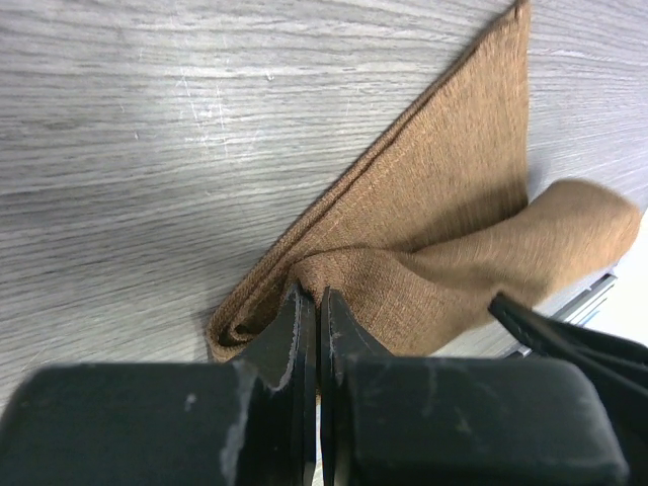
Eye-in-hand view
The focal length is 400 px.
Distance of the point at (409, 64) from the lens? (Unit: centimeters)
14.9
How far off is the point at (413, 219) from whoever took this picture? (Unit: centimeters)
19.0
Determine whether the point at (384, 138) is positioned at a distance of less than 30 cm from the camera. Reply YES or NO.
YES
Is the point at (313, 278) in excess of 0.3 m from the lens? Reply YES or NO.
NO
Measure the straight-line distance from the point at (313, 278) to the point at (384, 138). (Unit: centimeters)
6.2
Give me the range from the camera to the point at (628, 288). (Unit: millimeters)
689
